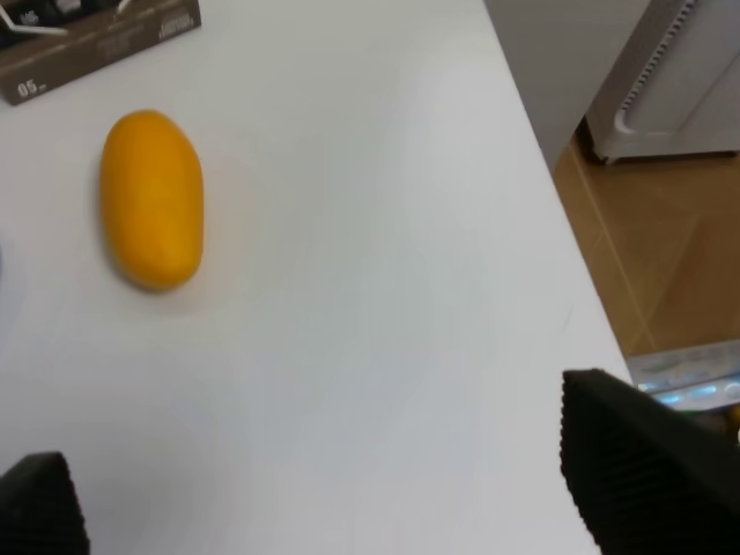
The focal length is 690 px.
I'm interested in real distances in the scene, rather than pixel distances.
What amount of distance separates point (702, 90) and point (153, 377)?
1.003 metres

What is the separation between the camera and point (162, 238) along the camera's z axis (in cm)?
40.1

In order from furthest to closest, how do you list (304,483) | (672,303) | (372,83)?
(672,303), (372,83), (304,483)

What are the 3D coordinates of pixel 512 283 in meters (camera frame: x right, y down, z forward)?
(0.092, 0.001, 0.444)

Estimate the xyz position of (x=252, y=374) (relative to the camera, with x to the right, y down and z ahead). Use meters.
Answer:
(-0.067, 0.053, 0.401)

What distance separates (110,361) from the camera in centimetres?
39.9

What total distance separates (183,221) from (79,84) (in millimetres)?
160

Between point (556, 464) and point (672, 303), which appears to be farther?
point (672, 303)

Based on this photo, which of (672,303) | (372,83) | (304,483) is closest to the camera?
(304,483)

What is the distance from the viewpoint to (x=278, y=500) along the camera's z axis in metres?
0.369

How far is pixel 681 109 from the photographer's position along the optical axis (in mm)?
1126

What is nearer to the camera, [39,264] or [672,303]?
[39,264]

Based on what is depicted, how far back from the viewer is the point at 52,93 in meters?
0.487

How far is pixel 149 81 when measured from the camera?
500mm

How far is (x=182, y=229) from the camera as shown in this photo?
16.10 inches

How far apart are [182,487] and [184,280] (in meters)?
0.117

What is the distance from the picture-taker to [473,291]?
0.439 meters

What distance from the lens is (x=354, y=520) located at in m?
0.367

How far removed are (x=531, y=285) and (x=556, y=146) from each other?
62.6 centimetres

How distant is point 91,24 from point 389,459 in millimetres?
345

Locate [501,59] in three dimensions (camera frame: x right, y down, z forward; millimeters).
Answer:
(102, -171, 539)

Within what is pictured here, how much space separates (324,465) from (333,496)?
0.017 meters

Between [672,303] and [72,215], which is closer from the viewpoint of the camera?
[72,215]
